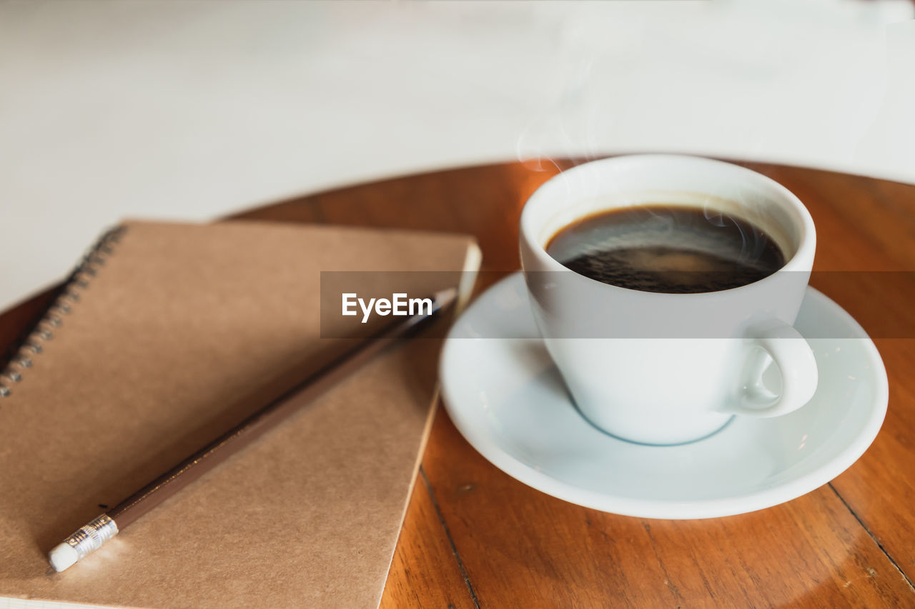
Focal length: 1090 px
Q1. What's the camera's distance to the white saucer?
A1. 34.4 cm

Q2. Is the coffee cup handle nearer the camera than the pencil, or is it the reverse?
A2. The coffee cup handle

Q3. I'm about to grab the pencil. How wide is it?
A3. 0.7 cm

